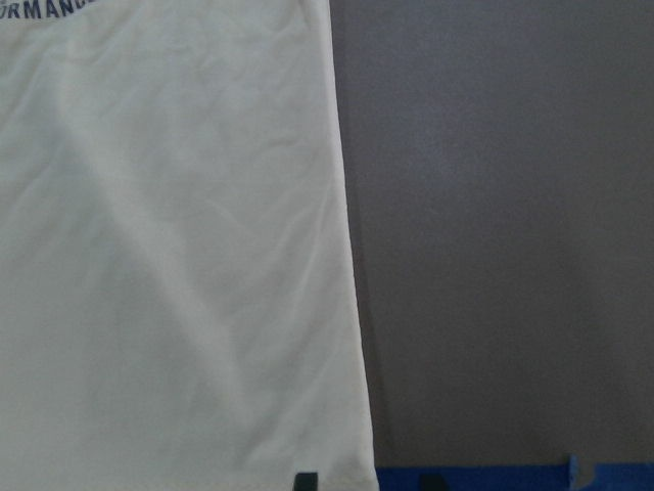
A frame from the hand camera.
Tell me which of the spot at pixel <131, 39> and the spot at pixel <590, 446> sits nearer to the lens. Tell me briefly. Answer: The spot at pixel <590, 446> is closer to the camera.
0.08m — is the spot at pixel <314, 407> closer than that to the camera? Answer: no
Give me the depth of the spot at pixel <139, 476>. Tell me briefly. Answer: Somewhere near 0.163m.
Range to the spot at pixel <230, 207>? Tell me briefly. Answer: 0.199m from the camera.
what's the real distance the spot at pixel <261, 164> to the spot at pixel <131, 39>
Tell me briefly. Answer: About 0.097m, straight-line.
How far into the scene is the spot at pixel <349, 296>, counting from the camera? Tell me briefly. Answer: Approximately 0.185m.
